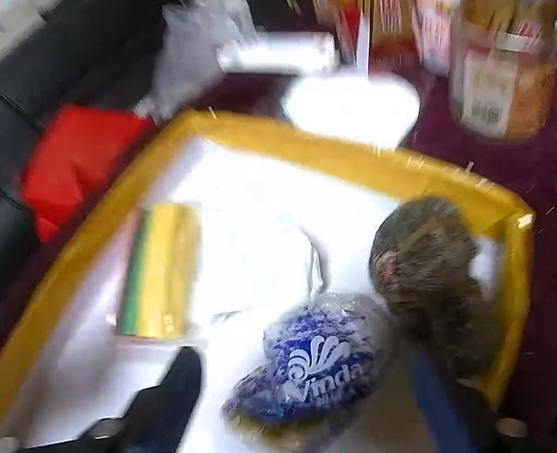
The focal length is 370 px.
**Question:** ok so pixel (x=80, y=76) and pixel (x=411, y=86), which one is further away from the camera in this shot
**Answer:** pixel (x=80, y=76)

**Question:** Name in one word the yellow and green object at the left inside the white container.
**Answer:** Sponge

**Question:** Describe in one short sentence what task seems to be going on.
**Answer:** The gripper seems to be picking up or placing items in a white container with a yellow rim.

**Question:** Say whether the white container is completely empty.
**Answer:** No, there are several items in the container.

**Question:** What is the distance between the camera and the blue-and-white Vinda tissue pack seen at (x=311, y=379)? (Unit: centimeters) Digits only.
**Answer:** 14.1

